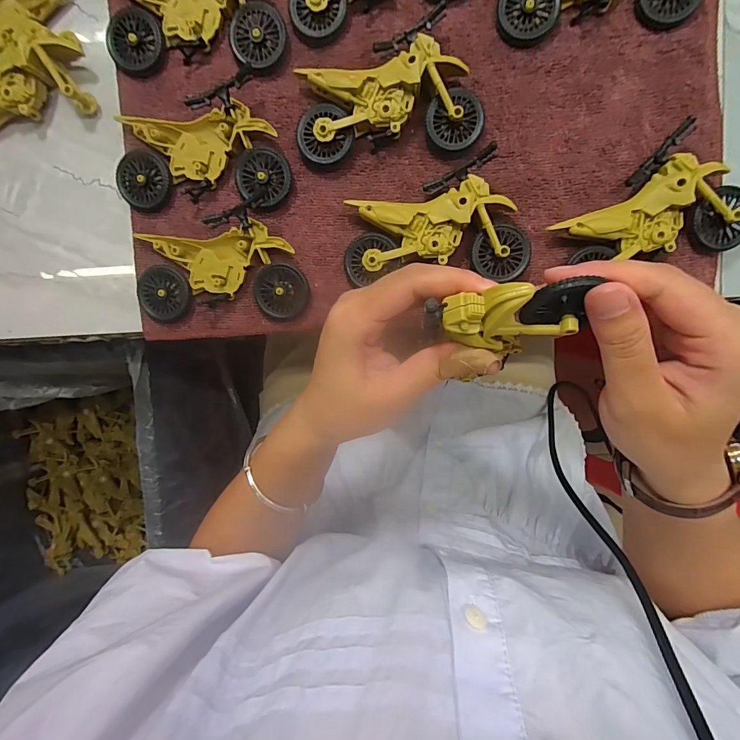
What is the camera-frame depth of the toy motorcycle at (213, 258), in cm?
27.0
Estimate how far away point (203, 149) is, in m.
0.25
